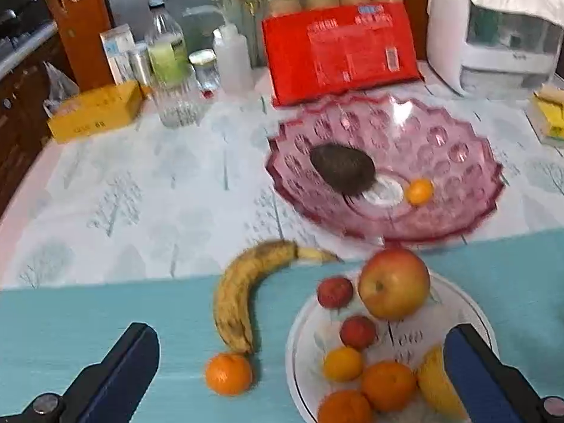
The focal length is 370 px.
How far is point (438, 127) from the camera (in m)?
0.463
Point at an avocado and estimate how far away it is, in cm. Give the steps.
Position in the image: (347, 168)
Endpoints: (309, 158), (374, 179)
Apparent size = sqrt((374 - 309)^2 + (179 - 158)^2) = 68 px
Physical size: about 8.0 cm
Depth = focal length * physical size / apparent size = 370 * 8.0 / 68 = 43.5 cm
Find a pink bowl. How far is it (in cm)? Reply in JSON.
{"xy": [410, 138], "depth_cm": 48.2}
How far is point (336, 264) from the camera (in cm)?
38.7
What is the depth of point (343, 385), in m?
0.299
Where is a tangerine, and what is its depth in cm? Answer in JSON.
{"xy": [227, 373], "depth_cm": 27.7}
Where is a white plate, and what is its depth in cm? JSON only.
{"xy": [406, 340], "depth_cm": 32.4}
